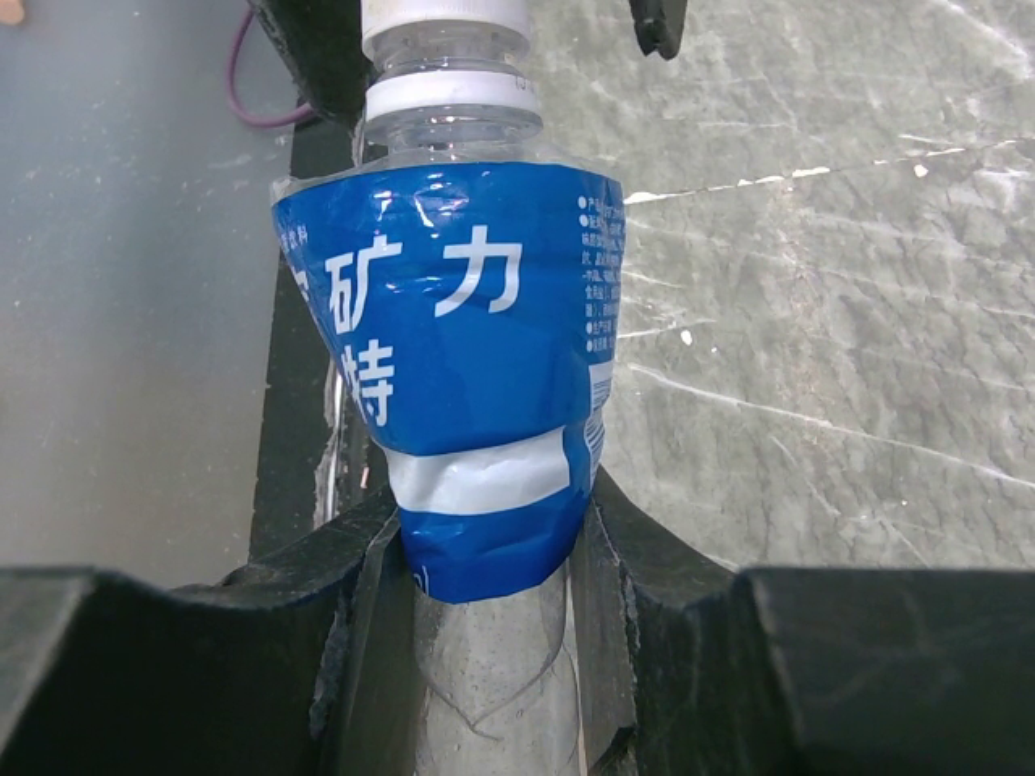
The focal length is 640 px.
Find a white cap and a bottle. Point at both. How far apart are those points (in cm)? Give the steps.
White cap: pixel (440, 88), depth ≈ 10.1 cm
Bottle: pixel (458, 259), depth ≈ 8.8 cm
Offset in the image plane ≈ 3.0 cm
Depth offset = 10.1 - 8.8 = 1.3 cm
Total distance = √(offset in the image plane² + depth offset²) = √(3.0² + 1.3²) = 3.3 cm
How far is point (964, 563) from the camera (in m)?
0.27
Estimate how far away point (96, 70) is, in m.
0.53
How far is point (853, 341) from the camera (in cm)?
30.3
